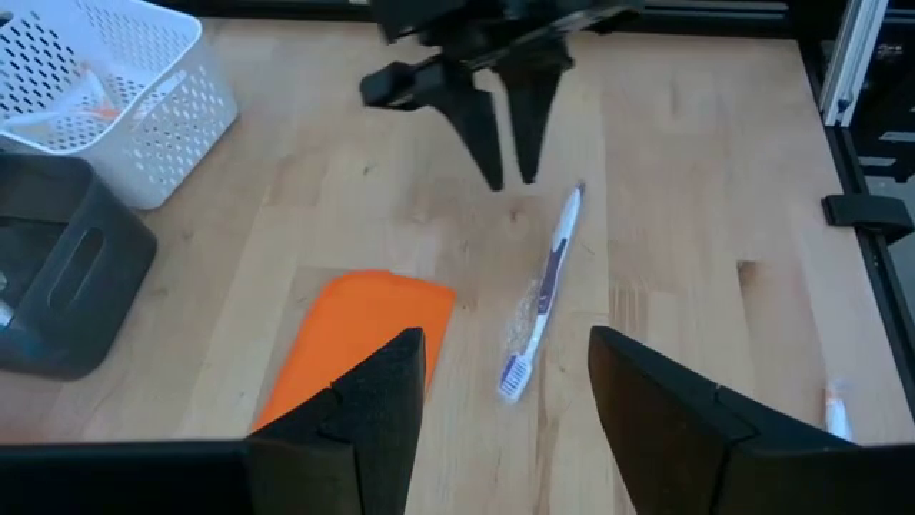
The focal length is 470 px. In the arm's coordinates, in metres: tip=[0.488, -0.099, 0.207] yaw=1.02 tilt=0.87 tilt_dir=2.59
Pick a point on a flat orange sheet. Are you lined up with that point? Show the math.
Flat orange sheet: pixel (343, 351)
Spot straight below the gripper: (481, 458)
Offset right in the picture: about -0.093 m
Offset up in the picture: about 0.069 m
Picture right, in the arm's axes = (cos(yaw), sin(yaw)) = (cos(1.02), sin(1.02)) = (0.523, 0.852)
Picture up, in the arm's axes = (-sin(yaw), cos(yaw)) = (-0.852, 0.523)
Move = offset right * picture right + offset up * picture up = -0.093 * (0.523, 0.852) + 0.069 * (-0.852, 0.523) = (-0.107, -0.043) m
Goal = tip + move = (0.488, -0.099) + (-0.107, -0.043) = (0.381, -0.142) m
Distance to move = sqrt((-0.107)^2 + (-0.043)^2) = 0.115 m
Lined up (within 0.02 m)? 0.115 >= 0.02, so no
